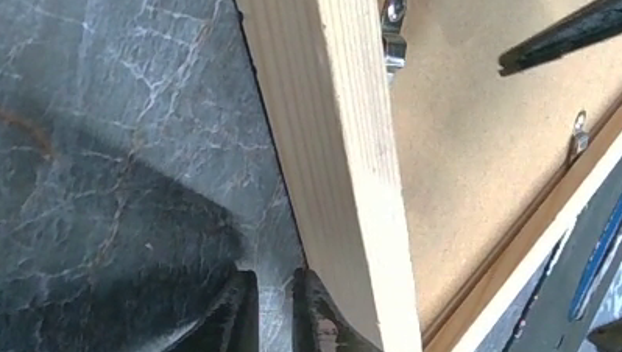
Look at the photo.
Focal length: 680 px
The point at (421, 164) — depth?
6.9 inches

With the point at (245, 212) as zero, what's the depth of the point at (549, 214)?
3.8 inches

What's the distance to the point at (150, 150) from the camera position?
4.7 inches

